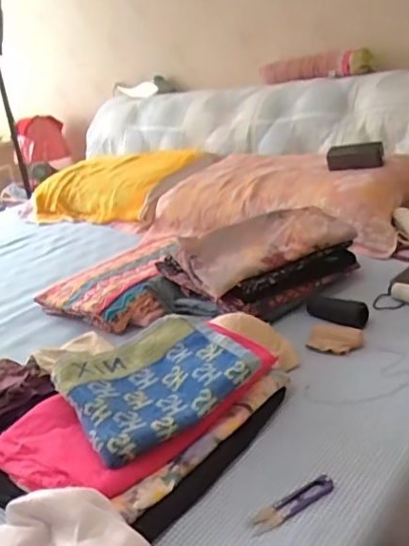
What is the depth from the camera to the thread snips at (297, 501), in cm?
56.3
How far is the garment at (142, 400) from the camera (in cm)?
67.9
